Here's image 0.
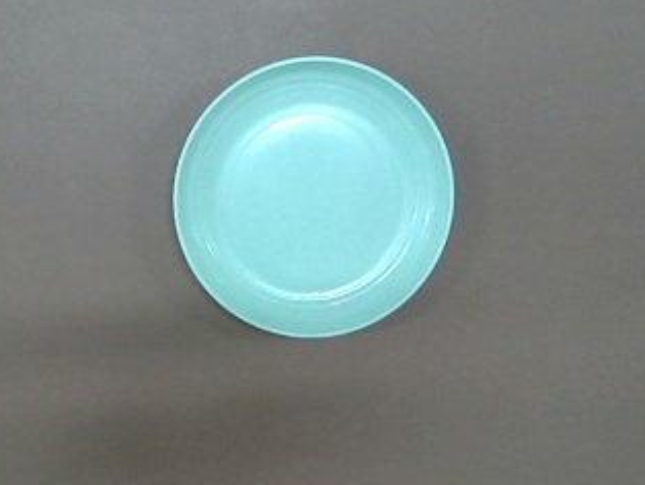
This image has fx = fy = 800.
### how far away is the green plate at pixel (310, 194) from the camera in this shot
22.9 inches.

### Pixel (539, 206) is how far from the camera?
The camera is 24.4 inches from pixel (539, 206).

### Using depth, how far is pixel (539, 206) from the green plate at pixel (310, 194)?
Looks like 6.8 inches.

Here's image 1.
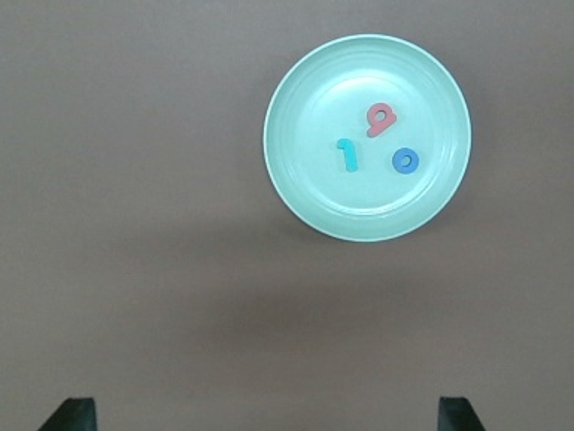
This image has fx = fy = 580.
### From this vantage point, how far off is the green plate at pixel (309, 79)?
Its depth is about 21.5 inches.

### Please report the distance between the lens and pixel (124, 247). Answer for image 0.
The camera is 22.5 inches from pixel (124, 247).

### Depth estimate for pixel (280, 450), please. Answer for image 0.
Its depth is about 24.0 inches.

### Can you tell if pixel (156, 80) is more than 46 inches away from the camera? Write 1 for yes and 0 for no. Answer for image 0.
0

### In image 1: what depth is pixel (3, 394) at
Close to 25.2 inches.

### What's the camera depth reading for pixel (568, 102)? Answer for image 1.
The camera is 21.9 inches from pixel (568, 102).

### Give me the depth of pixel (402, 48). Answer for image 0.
The camera is 23.1 inches from pixel (402, 48).

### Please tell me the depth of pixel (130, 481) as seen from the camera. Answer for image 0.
Somewhere near 23.4 inches.

